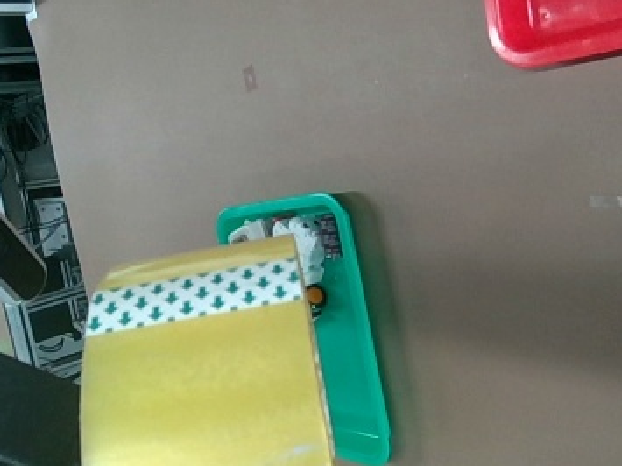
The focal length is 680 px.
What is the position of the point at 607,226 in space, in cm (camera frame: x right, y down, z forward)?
(24.6, -0.5, 56.8)

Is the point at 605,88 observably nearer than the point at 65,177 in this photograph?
Yes

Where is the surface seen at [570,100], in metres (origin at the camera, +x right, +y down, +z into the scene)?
(0.216, -0.110, 0.569)

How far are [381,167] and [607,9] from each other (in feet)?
0.930

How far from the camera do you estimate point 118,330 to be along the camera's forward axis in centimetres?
14.7

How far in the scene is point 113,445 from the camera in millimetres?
136

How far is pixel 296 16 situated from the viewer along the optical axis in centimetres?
78.8

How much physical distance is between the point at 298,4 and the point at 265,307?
696mm

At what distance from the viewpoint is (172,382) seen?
13.9 cm

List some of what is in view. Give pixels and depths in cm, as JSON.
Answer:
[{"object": "roll", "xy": [216, 451], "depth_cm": 13.4}]

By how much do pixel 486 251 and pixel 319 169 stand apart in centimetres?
24.1

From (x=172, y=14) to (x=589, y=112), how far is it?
25.20 inches

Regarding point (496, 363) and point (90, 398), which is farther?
point (496, 363)

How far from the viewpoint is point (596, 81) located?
54.8 centimetres

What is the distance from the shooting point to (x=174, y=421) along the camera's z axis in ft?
0.447

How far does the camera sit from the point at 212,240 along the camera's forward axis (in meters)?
1.033

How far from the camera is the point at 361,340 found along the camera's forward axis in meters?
0.805

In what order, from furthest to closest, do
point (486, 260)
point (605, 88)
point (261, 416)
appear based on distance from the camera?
point (486, 260), point (605, 88), point (261, 416)
